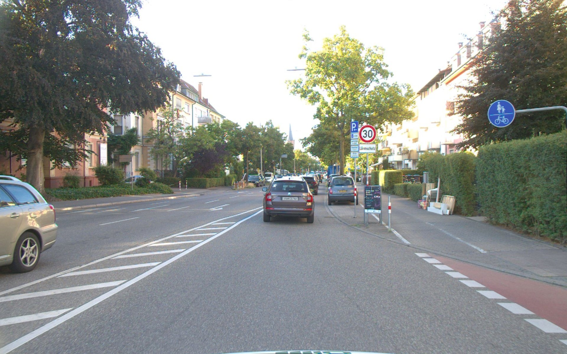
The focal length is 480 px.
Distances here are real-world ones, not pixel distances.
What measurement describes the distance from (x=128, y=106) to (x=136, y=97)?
3.02 ft

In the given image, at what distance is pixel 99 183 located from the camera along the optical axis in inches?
1493

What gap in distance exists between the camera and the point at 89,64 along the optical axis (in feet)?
84.7

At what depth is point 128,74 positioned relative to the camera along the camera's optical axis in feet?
81.3

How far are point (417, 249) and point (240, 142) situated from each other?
48.8 m

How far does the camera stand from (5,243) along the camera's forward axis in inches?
277

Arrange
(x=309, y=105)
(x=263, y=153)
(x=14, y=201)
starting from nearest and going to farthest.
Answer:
(x=14, y=201) → (x=309, y=105) → (x=263, y=153)

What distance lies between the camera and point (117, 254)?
926 centimetres

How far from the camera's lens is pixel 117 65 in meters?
25.7

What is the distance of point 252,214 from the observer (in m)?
19.2

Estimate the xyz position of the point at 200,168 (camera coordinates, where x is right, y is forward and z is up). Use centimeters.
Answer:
(-960, 5251, 56)

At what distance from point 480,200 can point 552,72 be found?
256 inches

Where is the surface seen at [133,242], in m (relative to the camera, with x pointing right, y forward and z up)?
(-3.65, 11.25, -1.53)

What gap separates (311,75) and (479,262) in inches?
1003

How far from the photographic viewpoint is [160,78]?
30.8m

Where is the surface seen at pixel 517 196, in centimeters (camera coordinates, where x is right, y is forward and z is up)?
(617, 1282, -58)

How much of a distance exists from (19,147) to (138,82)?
25.2 ft

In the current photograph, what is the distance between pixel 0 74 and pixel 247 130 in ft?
124

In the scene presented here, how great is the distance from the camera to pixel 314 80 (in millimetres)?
34164

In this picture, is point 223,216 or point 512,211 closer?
point 512,211

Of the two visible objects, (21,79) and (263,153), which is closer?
(21,79)

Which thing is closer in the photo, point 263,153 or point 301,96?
point 301,96

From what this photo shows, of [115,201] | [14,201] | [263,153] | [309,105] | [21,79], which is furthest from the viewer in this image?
[263,153]
